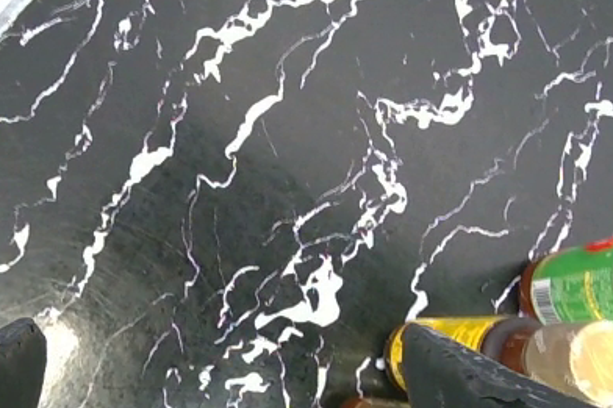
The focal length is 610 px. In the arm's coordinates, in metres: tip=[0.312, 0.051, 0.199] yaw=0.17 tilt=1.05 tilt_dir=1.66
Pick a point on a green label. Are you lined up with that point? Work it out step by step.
Green label: pixel (574, 289)
Spot straight below the gripper: (182, 357)
Error right in the image ~ 0.198 m
Error up in the image ~ 0.035 m
Image right, in the arm's axes = (cos(yaw), sin(yaw)) = (cos(0.17), sin(0.17)) = (0.986, 0.169)
Image up, in the arm's axes = (-sin(yaw), cos(yaw)) = (-0.169, 0.986)
Move = error right * image right + error up * image up = 0.198 * (0.986, 0.169) + 0.035 * (-0.169, 0.986) = (0.189, 0.068) m
Target = tip + move = (0.312, 0.051) + (0.189, 0.068) = (0.501, 0.119) m
Distance to move = sqrt(0.189**2 + 0.068**2) = 0.201 m
Lined up (within 0.02 m)? 0.201 >= 0.02, so no
